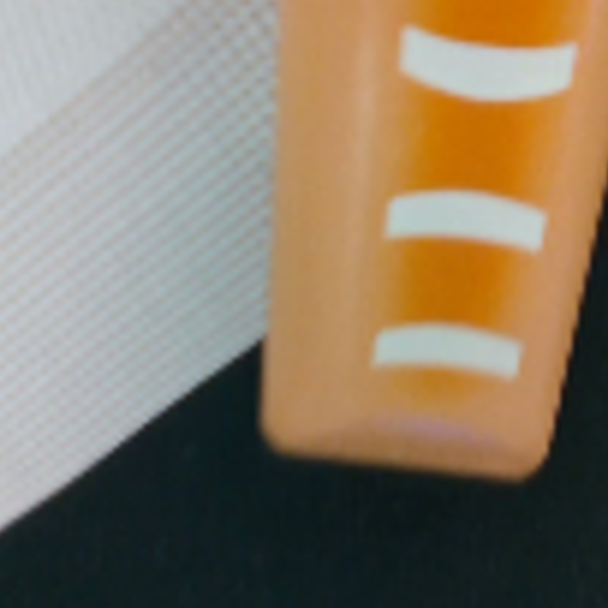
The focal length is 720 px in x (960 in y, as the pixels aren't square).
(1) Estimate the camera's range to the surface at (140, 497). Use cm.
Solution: around 15.2 cm
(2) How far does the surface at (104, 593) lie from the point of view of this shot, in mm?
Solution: around 159 mm
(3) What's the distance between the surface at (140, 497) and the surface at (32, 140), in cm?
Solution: around 5.9 cm
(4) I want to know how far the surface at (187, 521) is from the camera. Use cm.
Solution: around 15.2 cm
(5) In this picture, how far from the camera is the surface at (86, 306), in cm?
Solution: around 14.0 cm
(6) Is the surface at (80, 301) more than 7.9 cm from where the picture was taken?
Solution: yes
